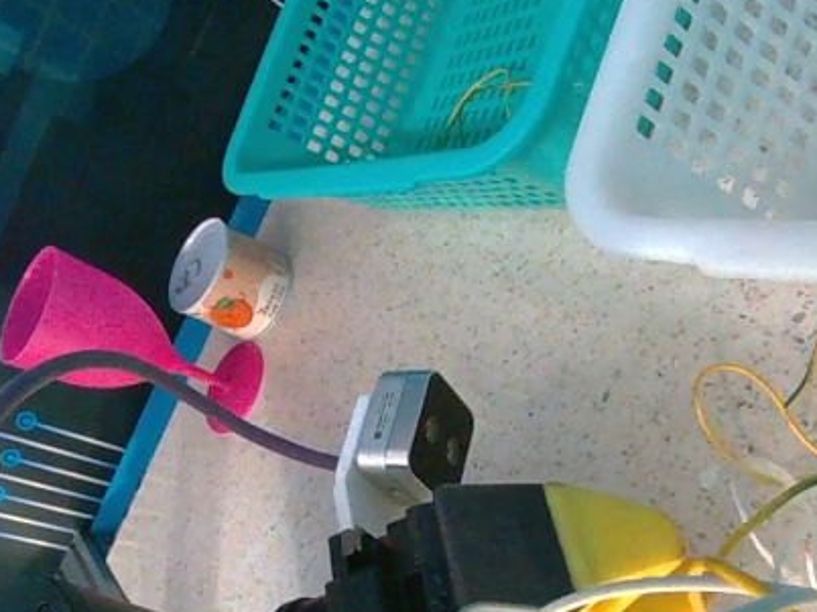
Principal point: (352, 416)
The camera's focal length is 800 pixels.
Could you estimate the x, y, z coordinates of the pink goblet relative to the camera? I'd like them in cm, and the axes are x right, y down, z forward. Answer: (-17.7, -6.8, 49.5)
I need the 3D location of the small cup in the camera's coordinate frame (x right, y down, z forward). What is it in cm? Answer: (-8.7, -9.6, 56.7)
